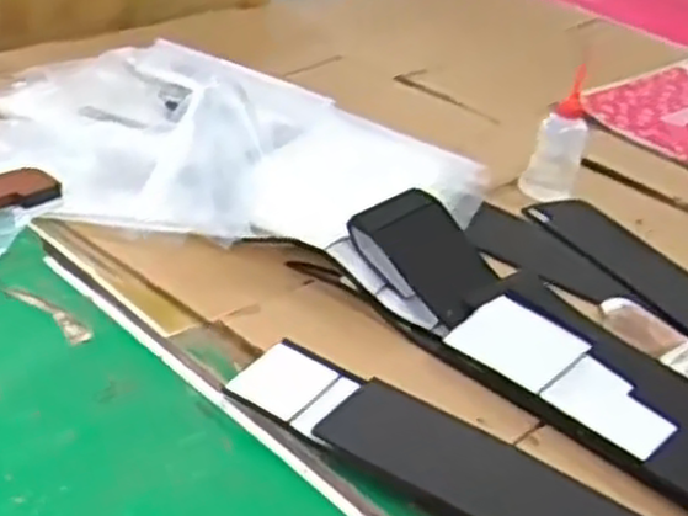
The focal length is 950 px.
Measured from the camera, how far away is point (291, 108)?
122.3 centimetres

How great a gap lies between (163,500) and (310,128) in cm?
64.0

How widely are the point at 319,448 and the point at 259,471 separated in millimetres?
50

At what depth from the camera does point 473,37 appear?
1.420 m

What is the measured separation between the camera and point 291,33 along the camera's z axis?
4.930 ft

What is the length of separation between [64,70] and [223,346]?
0.543 meters

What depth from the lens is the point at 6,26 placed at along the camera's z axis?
144.8 cm

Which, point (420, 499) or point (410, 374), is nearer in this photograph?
point (420, 499)

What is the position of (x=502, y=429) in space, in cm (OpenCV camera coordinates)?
(12.7, 14.1, 78.7)

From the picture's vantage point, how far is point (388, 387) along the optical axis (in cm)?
79.6

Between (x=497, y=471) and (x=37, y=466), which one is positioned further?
(x=497, y=471)

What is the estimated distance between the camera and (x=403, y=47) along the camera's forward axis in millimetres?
1441

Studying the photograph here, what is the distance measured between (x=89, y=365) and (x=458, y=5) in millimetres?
912

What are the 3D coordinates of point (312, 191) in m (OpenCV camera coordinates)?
(-0.043, -0.079, 1.174)

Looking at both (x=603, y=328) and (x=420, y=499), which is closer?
(x=420, y=499)

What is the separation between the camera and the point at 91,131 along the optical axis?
1.115 metres

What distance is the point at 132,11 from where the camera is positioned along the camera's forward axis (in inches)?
60.27

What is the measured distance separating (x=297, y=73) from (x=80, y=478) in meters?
0.916

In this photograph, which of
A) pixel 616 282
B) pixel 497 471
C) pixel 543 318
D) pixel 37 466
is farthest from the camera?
pixel 616 282

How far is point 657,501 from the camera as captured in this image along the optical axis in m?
0.732

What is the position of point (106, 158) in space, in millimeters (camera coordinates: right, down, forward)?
(-269, -112, 1057)

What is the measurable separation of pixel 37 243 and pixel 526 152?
0.585 meters

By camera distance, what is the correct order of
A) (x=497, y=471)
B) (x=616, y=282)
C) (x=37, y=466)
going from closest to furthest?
1. (x=37, y=466)
2. (x=497, y=471)
3. (x=616, y=282)
